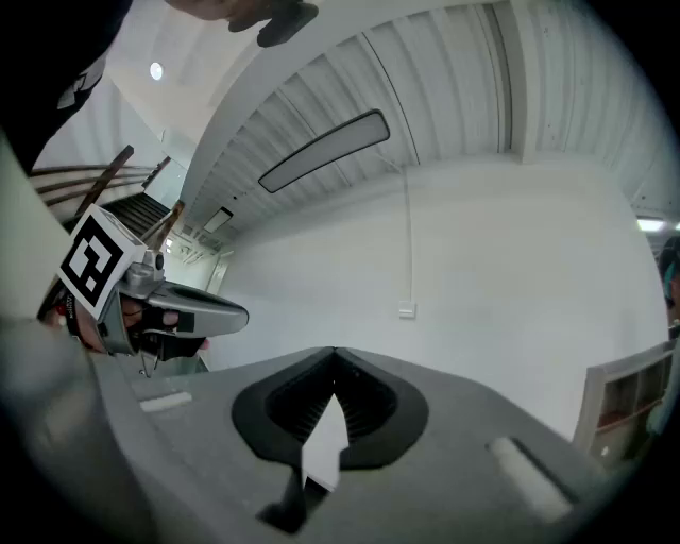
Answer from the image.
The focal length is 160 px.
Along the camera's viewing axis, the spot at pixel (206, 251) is 3.578 m out.
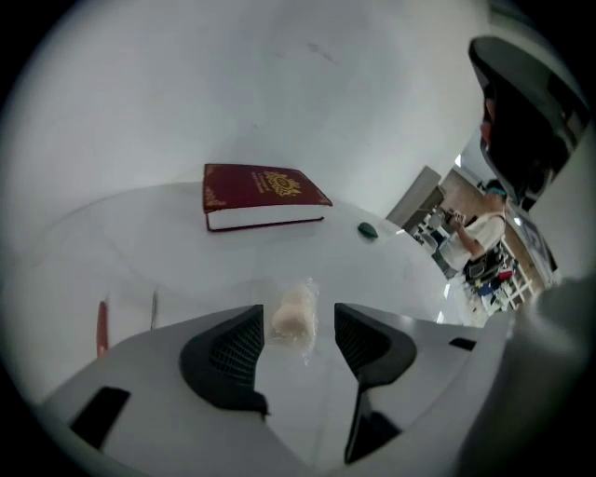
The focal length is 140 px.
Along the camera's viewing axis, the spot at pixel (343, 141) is 0.332 m out.
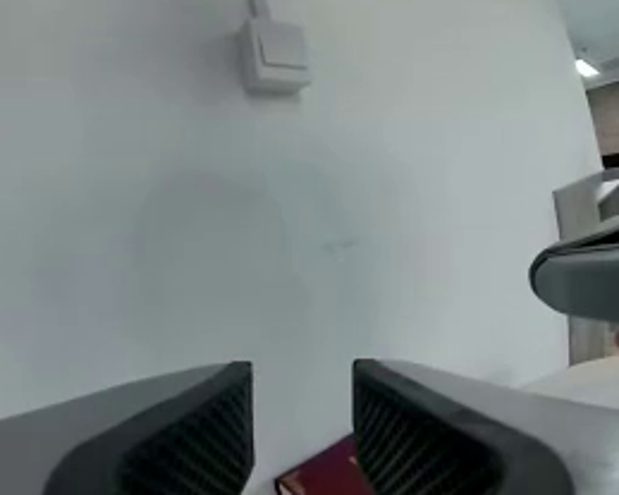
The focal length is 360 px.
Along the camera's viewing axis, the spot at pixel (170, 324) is 0.369 m out.
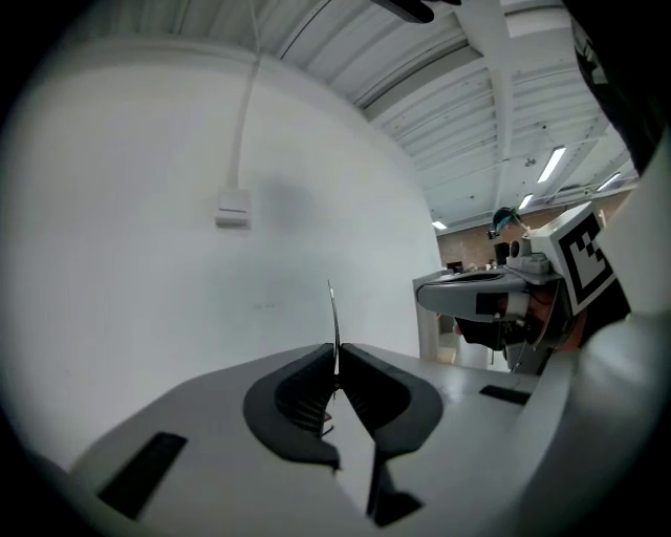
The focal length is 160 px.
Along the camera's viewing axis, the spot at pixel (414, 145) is 1.515 m out.
